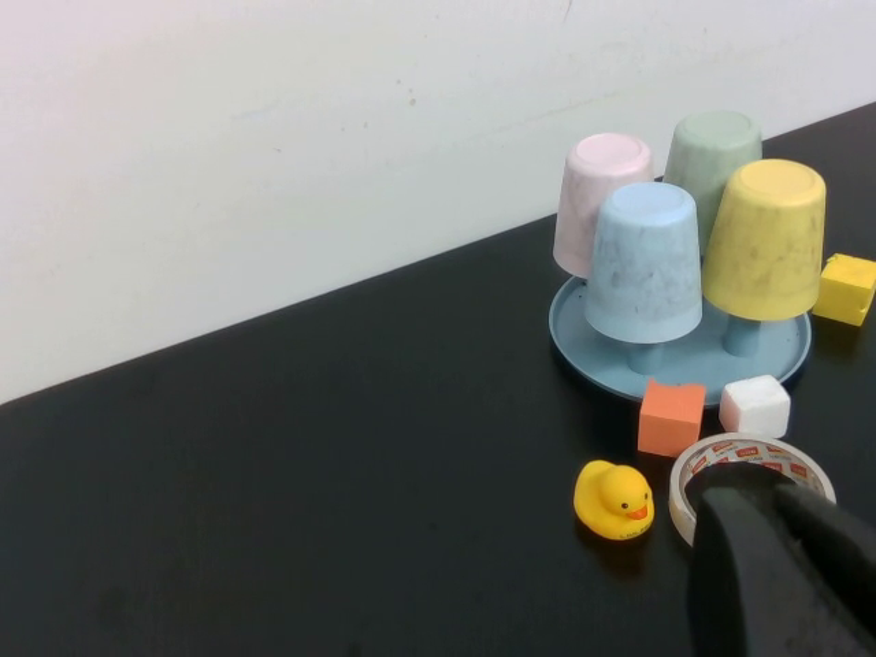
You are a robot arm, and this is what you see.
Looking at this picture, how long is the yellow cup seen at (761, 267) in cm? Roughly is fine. 10 cm
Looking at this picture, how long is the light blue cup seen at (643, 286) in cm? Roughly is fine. 10 cm
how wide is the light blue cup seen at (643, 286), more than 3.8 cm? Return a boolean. true
